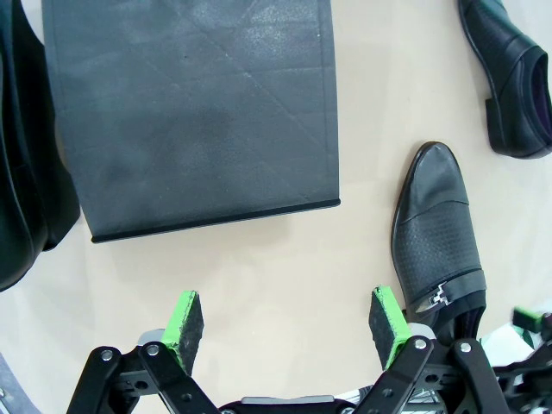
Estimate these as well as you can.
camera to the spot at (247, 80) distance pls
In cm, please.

20.4 cm

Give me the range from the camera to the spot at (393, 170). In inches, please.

12.7 in

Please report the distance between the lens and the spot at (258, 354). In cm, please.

34.2 cm

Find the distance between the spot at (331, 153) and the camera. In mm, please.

238 mm

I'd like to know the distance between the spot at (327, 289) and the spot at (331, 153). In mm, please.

167 mm

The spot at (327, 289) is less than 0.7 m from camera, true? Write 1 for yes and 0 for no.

1

